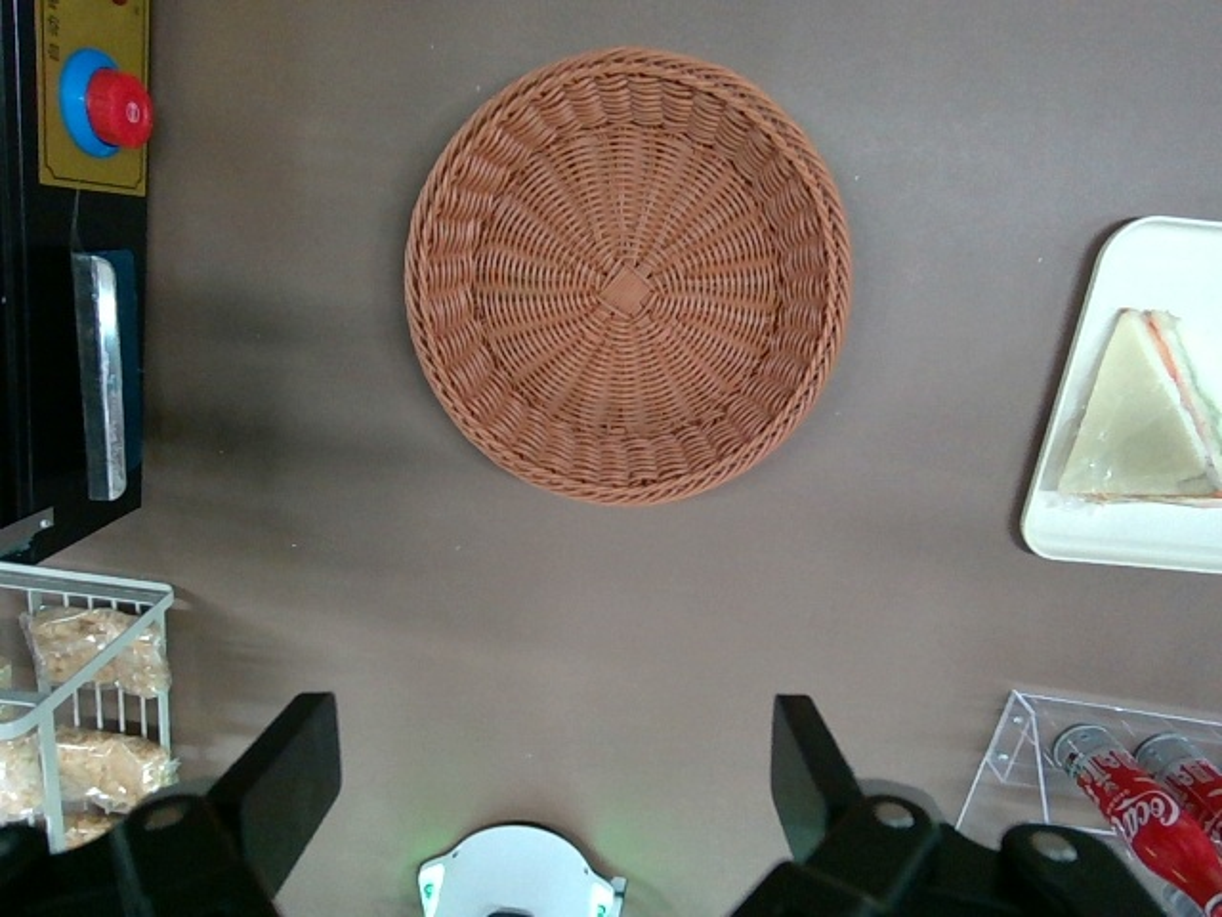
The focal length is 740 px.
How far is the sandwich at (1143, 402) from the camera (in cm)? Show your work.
Physical span ≈ 14.2 cm
Edge pixels: (1139, 499), (1148, 313)
Span in the image = √((1148 - 1139)² + (499 - 313)²) = 186 px
Depth = focal length × physical span / span in the image = 740 × 14.2 / 186 = 56.5 cm
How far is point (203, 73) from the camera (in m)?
0.495
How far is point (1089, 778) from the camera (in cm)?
63.1
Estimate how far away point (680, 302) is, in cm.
52.8
